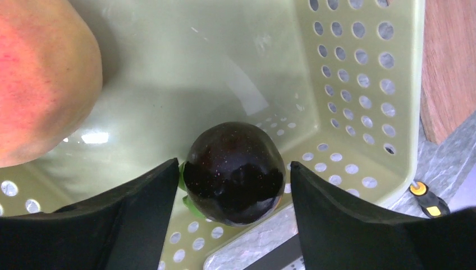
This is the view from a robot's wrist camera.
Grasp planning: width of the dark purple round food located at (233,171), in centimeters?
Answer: Close to 5.8 centimeters.
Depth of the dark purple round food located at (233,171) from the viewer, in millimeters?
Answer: Roughly 128 millimeters.
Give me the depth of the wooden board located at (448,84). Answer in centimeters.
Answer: The wooden board located at (448,84) sits about 24.5 centimeters away.
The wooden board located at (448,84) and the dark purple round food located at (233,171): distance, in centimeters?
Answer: 25.4 centimeters
